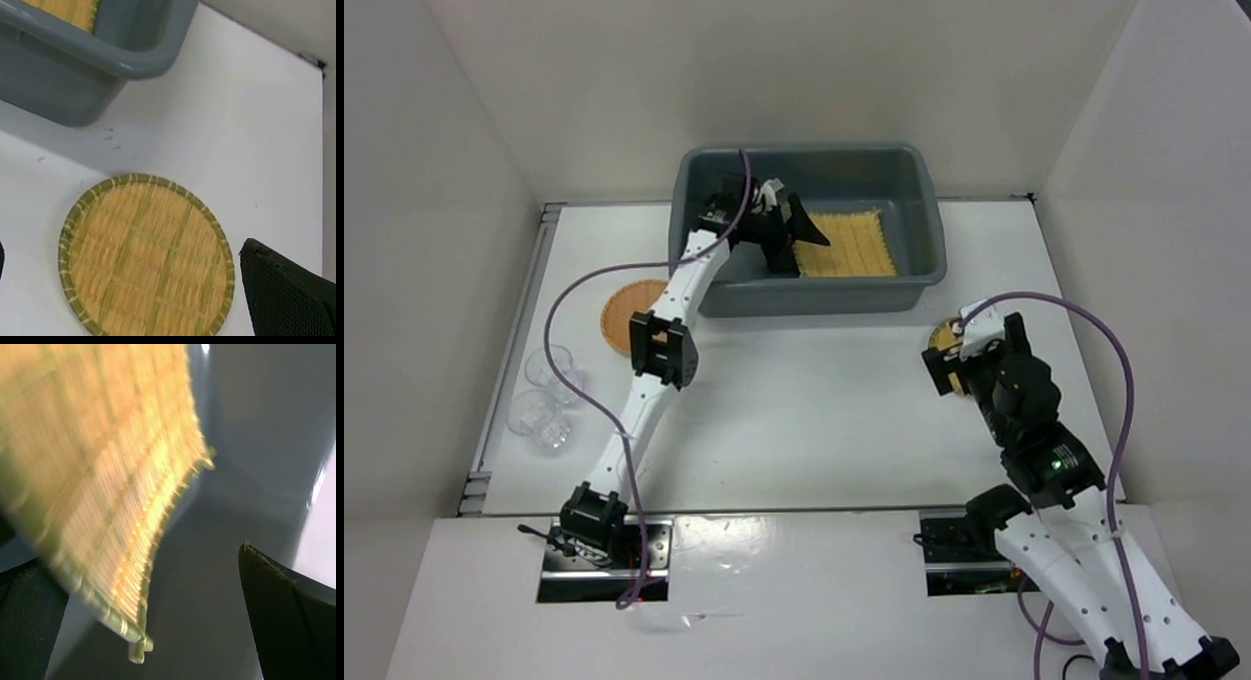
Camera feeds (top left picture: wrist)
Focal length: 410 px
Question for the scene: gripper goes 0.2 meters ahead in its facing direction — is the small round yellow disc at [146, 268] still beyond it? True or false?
False
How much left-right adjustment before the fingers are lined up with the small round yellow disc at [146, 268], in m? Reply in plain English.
Laterally, the small round yellow disc at [146, 268] lies away from the gripper tips by 0.014 meters right.
